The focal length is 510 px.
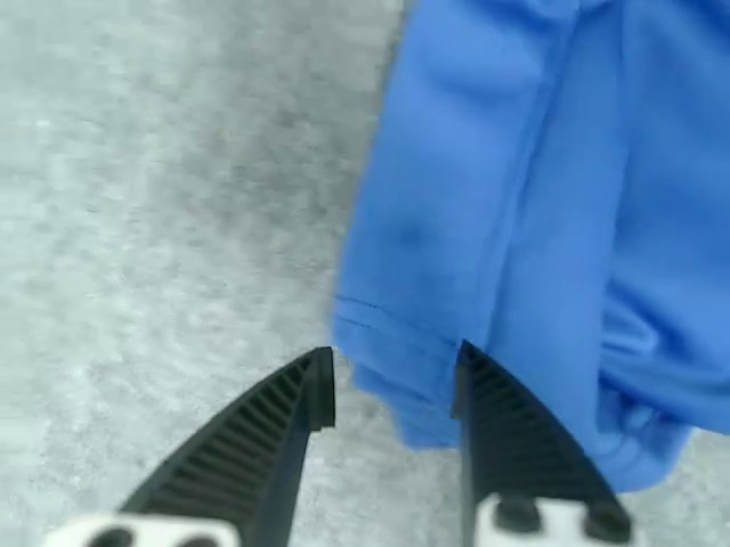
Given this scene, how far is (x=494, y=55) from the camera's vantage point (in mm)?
163

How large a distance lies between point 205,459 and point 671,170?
0.468 feet

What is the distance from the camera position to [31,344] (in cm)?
22.6

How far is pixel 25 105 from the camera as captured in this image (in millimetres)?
211

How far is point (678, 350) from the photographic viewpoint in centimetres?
14.7

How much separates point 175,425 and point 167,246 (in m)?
0.074

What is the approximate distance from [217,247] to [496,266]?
0.108 metres

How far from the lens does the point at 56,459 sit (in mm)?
229

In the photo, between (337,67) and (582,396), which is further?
(337,67)

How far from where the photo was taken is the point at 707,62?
150mm

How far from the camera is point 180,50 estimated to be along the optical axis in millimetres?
193

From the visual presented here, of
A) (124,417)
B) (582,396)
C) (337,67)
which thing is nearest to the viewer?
(582,396)

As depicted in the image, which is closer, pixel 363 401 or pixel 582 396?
pixel 582 396

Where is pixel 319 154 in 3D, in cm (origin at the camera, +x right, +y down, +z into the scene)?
(-1.7, -4.4, 18.7)

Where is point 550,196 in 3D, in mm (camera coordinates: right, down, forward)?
(54, -24, 152)

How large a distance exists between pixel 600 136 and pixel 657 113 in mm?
17

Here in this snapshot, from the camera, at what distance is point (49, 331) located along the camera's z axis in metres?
0.223

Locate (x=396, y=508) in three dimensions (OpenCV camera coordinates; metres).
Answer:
(0.012, 0.088, 0.196)

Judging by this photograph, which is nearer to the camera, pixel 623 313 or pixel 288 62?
pixel 623 313

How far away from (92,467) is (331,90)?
0.188 m

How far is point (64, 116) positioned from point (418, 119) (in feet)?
0.481

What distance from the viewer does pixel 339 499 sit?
7.89 inches

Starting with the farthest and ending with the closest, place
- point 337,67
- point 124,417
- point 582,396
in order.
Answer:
point 124,417, point 337,67, point 582,396
